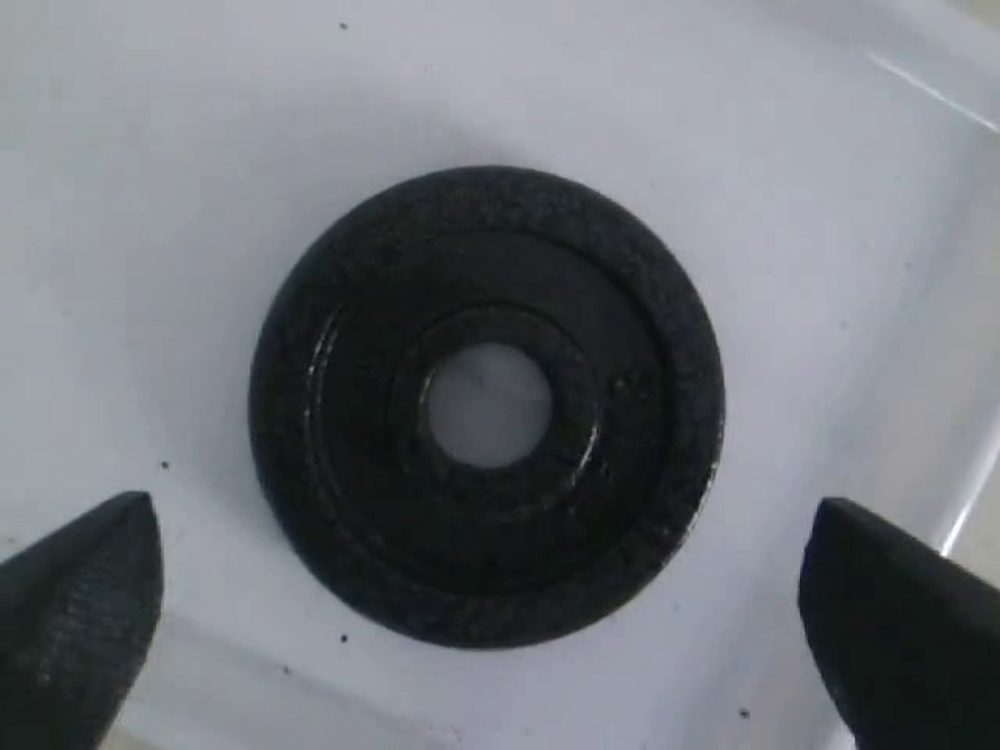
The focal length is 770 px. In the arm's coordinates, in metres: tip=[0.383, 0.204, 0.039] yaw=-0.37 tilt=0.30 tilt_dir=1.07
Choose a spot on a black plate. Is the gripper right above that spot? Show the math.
Black plate: pixel (486, 403)
Spot straight below the gripper: (484, 492)
Offset right in the image ≈ 0.000 m
Offset up in the image ≈ 0.016 m
Image right, in the arm's axes = (cos(yaw), sin(yaw)) = (cos(-0.37), sin(-0.37)) = (0.932, -0.362)
Image up, in the arm's axes = (-sin(yaw), cos(yaw)) = (0.362, 0.932)
Move = offset right × image right + offset up × image up = 0.000 × (0.932, -0.362) + 0.016 × (0.362, 0.932) = (0.006, 0.015) m
Goal = tip + move = (0.383, 0.204) + (0.006, 0.015) = (0.389, 0.219) m
Distance to move = √(0.006² + 0.015²) = 0.016 m
Lined up (within 0.02 m)? 0.016 < 0.02, so yes
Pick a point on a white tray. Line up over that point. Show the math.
White tray: pixel (188, 141)
Spot straight below the gripper: (484, 492)
Offset right in the image ≈ -0.061 m
Offset up in the image ≈ 0.069 m
Image right, in the arm's axes = (cos(yaw), sin(yaw)) = (cos(-0.37), sin(-0.37)) = (0.932, -0.362)
Image up, in the arm's axes = (-sin(yaw), cos(yaw)) = (0.362, 0.932)
Move = offset right × image right + offset up × image up = -0.061 × (0.932, -0.362) + 0.069 × (0.362, 0.932) = (-0.032, 0.086) m
Goal = tip + move = (0.383, 0.204) + (-0.032, 0.086) = (0.351, 0.290) m
Distance to move = √((-0.032)² + 0.086²) = 0.092 m
Lined up before the move (within 0.02 m)? 0.092 ≥ 0.02, so no
